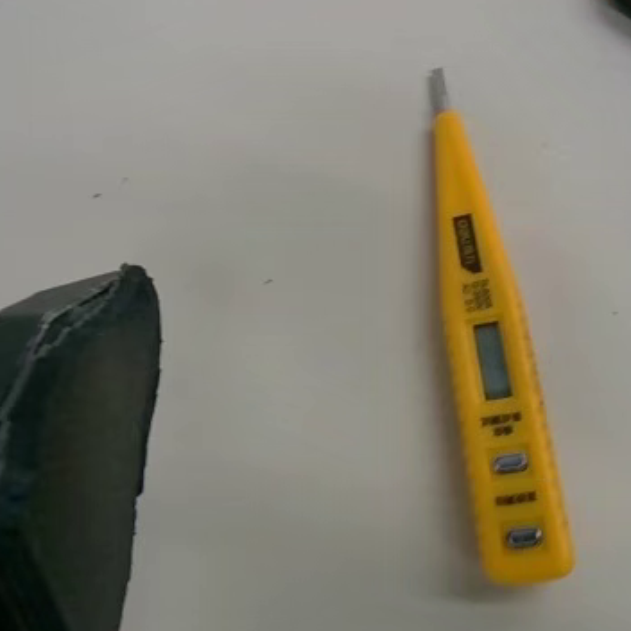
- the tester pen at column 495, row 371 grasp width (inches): 0.6
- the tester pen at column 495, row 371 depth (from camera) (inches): 5.6
